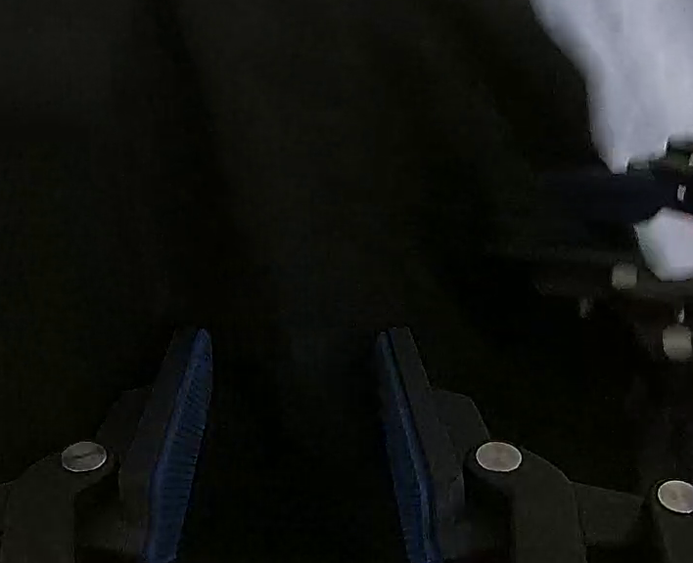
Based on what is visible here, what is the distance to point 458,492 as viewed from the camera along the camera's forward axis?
0.265 feet

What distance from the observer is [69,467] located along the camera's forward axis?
3.01 inches

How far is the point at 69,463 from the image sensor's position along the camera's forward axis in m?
0.08

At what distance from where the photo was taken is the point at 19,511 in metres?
0.07

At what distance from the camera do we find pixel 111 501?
7.6 centimetres

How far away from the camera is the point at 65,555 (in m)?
0.06

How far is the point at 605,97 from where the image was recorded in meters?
0.40

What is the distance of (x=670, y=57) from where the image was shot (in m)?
0.50

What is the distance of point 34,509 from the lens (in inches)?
2.68
